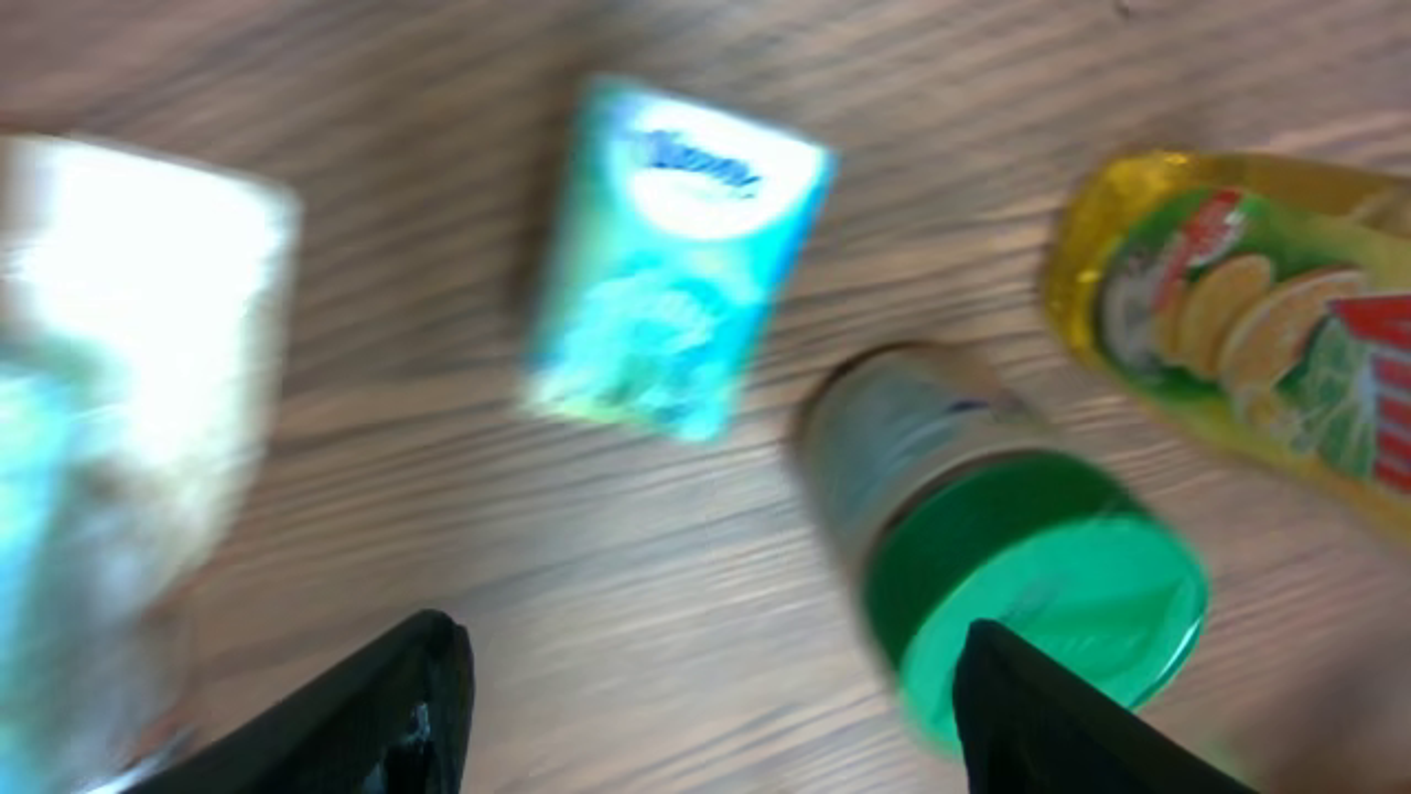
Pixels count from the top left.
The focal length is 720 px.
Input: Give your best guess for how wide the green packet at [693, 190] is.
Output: Around 48 mm
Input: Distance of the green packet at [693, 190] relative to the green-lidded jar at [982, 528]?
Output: Around 86 mm
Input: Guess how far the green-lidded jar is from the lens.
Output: Around 135 mm
